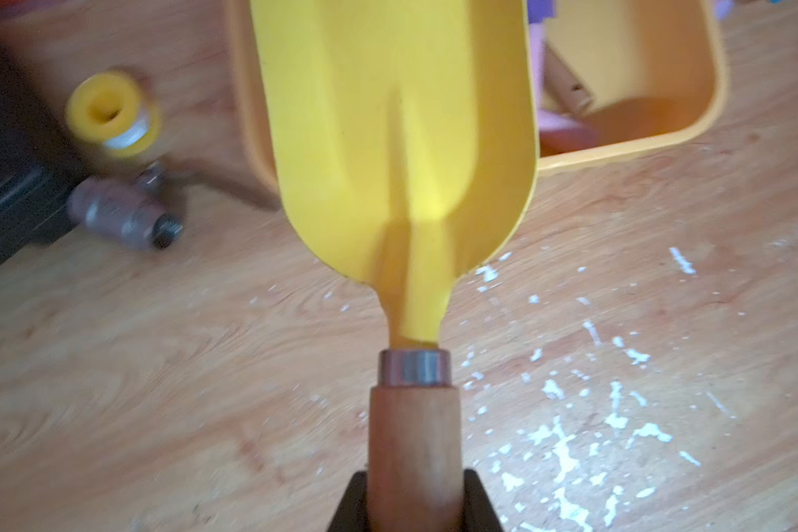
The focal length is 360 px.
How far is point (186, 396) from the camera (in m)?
0.30
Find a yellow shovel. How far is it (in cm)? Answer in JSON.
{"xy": [397, 61], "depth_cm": 10.5}
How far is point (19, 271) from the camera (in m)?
0.30
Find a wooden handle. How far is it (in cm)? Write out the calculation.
Pixel: (414, 446)
Opposite edges: (367, 499), (462, 502)
Size in the image = sqrt((462 - 367)^2 + (502 - 499)^2) = 95 px
Actual size: about 2.0 cm
Distance from the camera = focal length * actual size / size in the image = 360 * 2.0 / 95 = 7.6 cm
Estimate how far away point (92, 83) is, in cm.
29.8
